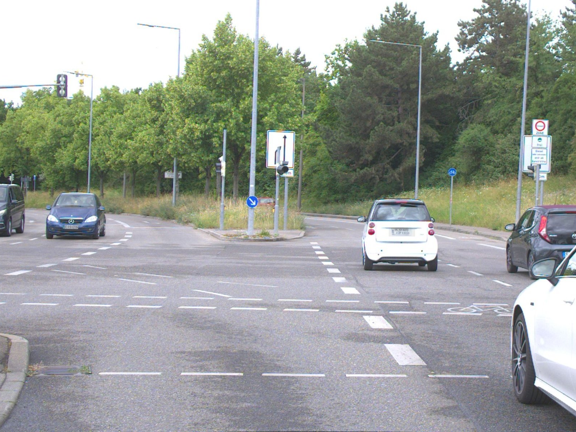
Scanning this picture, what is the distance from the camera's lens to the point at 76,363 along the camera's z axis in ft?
35.8

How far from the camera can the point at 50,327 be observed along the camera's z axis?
44.6 feet

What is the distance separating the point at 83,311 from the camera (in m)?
15.7

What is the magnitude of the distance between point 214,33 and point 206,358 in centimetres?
5280

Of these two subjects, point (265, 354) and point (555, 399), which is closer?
point (555, 399)

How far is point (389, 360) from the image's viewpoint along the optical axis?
11.4 m

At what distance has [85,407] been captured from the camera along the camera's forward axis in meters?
8.81

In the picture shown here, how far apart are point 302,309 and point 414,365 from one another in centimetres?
553

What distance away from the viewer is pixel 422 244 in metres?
25.7

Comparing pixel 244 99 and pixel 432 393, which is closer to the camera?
pixel 432 393

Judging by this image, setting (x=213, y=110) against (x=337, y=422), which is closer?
(x=337, y=422)

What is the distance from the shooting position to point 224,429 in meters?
8.07

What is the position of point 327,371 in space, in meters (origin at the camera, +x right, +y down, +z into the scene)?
(0.34, 1.34, 10.71)

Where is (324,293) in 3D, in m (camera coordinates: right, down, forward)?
(0.57, 1.21, 19.30)

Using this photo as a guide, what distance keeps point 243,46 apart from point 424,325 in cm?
4860

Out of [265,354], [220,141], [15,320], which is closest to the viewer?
[265,354]

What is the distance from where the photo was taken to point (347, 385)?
991 cm

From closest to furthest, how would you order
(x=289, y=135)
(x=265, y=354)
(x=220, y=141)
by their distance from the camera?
1. (x=265, y=354)
2. (x=289, y=135)
3. (x=220, y=141)

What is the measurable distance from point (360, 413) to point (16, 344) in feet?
12.6

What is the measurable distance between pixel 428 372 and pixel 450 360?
851 millimetres

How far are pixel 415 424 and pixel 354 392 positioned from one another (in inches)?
47.4

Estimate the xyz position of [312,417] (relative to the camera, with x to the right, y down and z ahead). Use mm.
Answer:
(171, 1385, 8548)

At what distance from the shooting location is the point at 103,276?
23.2 metres
